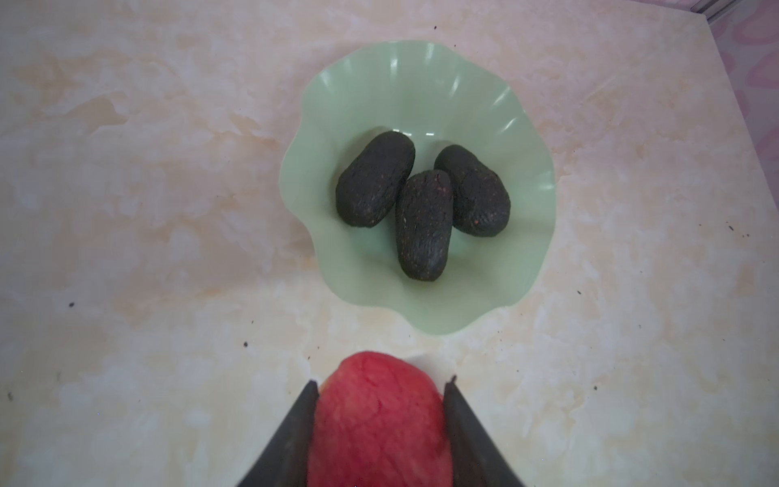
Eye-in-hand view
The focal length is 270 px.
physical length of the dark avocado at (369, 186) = 0.092 m
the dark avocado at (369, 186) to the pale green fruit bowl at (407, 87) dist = 0.105 m
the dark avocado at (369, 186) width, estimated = 0.044 m
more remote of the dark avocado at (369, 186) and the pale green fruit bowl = the pale green fruit bowl
